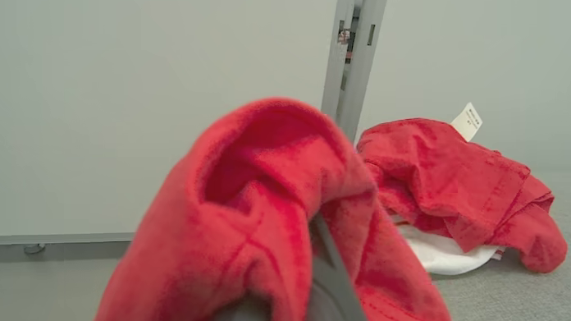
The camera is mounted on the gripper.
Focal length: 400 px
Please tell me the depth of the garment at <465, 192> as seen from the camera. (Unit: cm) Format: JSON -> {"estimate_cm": 35}
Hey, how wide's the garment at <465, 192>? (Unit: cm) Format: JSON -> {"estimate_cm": 9}
